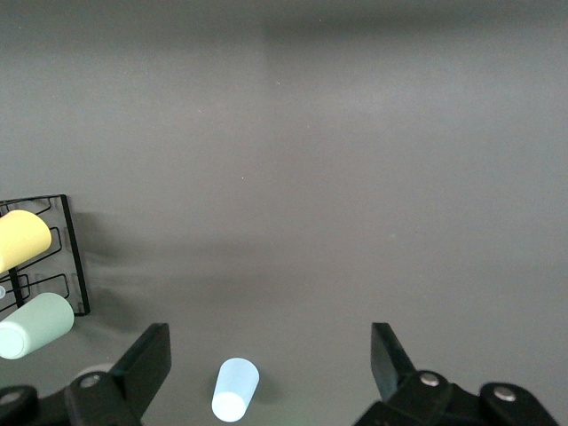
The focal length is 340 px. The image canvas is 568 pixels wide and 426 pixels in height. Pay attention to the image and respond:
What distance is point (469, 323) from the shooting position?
1.941 feet

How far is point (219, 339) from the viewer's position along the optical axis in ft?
2.082

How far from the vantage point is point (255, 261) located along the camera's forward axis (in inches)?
23.50

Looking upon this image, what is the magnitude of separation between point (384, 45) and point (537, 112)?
251 mm

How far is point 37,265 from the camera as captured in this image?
0.629 metres

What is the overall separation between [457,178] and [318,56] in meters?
0.290

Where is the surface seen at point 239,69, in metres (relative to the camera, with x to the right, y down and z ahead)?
(-0.073, -0.225, 0.532)

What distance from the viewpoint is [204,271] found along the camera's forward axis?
23.94 inches

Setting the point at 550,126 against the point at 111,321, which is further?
the point at 111,321

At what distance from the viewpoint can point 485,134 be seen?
0.524m

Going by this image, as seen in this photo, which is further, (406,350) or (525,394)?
(406,350)

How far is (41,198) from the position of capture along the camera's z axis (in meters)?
0.599

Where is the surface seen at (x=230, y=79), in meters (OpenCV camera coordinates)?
(-0.088, -0.211, 0.536)

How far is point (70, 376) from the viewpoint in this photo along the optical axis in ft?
2.222

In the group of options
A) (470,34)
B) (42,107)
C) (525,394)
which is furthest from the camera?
(42,107)

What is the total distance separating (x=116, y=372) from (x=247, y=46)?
51.3 cm

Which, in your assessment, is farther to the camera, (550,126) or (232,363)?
(232,363)

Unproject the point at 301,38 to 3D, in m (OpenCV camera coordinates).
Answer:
(0.023, -0.265, 0.515)

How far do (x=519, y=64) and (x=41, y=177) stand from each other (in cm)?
79.3

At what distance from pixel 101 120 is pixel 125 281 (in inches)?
11.25

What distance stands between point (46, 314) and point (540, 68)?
829 millimetres

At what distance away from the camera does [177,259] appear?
607mm

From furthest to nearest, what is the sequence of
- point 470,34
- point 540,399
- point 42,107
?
point 540,399 > point 42,107 > point 470,34
